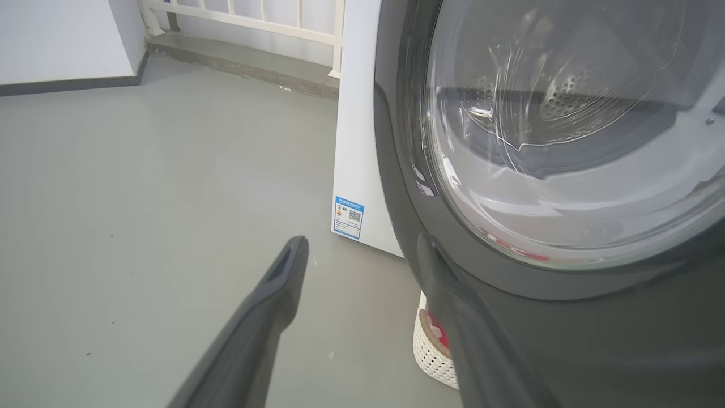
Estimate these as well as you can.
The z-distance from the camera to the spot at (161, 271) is 52.5 cm.
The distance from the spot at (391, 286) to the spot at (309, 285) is 18.3 cm.
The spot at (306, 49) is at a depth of 128.0 cm.
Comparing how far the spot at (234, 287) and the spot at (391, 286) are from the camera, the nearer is the spot at (234, 287).
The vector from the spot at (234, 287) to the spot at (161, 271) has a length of 14.5 cm.
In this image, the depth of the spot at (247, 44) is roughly 133.6 cm.
